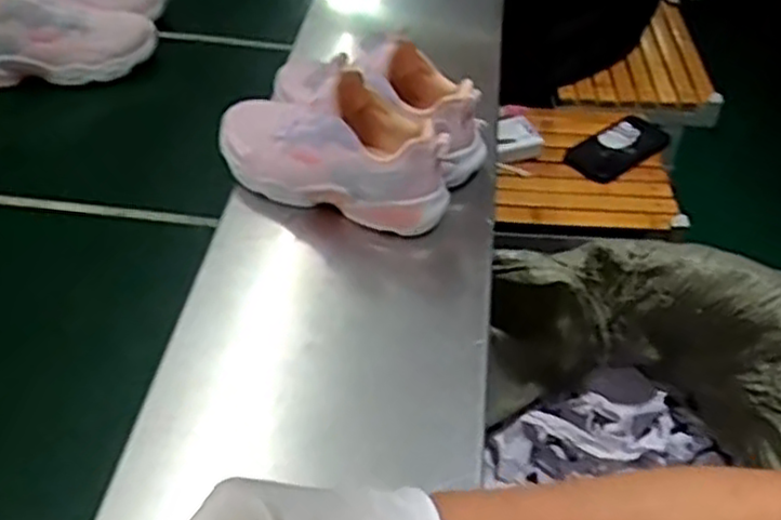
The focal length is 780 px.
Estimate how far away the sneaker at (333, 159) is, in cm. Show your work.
Edge pixels: (220, 149), (444, 183)
True span across the line of sight ≈ 19.9 cm
Apparent span = √((444 - 220)² + (183 - 149)²) = 227 px
Depth = focal length × true span / apparent span = 780 × 19.9 / 227 = 68.4 cm
